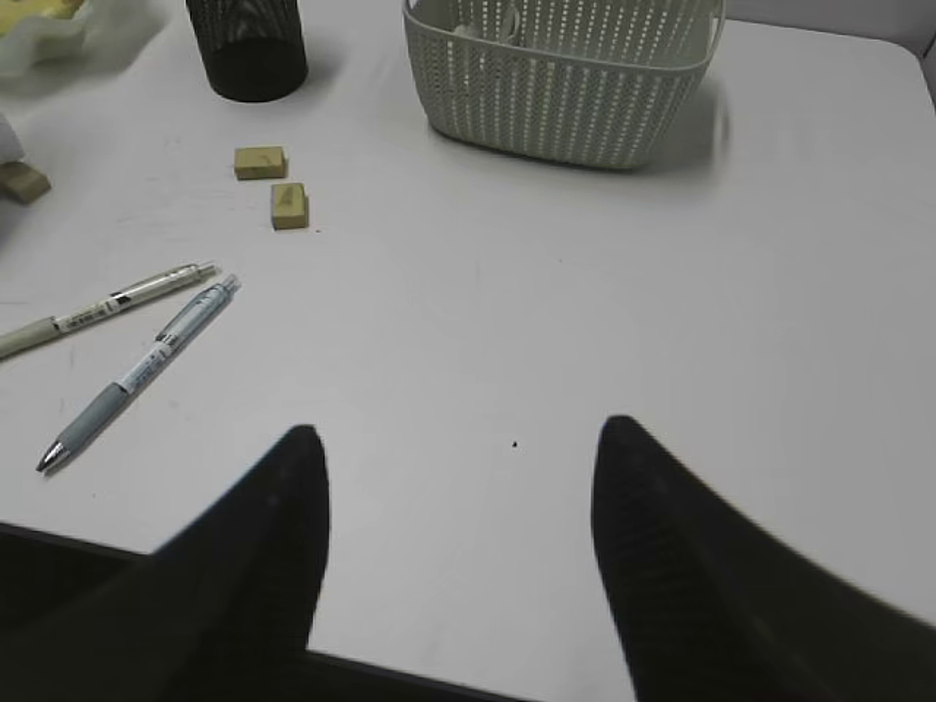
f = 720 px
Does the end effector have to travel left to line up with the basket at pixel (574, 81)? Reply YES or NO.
NO

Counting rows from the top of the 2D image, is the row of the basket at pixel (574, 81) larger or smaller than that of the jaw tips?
smaller

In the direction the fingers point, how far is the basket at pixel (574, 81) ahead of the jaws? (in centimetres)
36.7 centimetres

